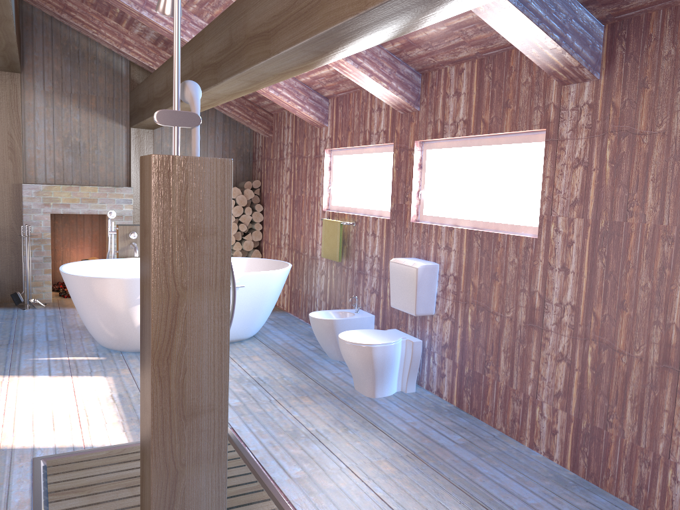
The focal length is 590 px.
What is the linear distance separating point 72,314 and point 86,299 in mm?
1693

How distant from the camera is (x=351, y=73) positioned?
404cm

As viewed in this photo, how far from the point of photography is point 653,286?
2583mm

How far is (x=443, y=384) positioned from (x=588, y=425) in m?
1.19

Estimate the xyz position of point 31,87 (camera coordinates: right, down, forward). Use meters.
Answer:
(-3.34, -1.81, 6.37)

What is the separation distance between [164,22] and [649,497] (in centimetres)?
464

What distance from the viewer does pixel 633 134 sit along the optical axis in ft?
8.73

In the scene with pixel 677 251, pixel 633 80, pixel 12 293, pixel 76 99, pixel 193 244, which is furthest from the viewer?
pixel 76 99

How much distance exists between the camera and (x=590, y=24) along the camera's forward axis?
275 cm

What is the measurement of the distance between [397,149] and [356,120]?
2.43 ft

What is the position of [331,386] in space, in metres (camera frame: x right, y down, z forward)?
(-0.06, 0.93, 4.16)

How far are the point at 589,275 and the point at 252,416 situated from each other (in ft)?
6.80

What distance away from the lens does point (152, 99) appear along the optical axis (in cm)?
549

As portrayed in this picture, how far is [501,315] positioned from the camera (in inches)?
136

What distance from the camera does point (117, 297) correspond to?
4.49 meters

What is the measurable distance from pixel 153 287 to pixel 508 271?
2191mm

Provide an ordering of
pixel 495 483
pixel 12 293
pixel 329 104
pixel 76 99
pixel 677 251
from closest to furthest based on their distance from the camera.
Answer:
pixel 677 251
pixel 495 483
pixel 329 104
pixel 12 293
pixel 76 99

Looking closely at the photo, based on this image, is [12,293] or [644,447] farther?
[12,293]

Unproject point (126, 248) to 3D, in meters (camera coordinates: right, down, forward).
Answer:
(-2.03, -0.06, 5.59)

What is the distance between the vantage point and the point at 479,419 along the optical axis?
12.0 feet

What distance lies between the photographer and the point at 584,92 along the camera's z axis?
2.90 meters

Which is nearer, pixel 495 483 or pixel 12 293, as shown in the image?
pixel 495 483
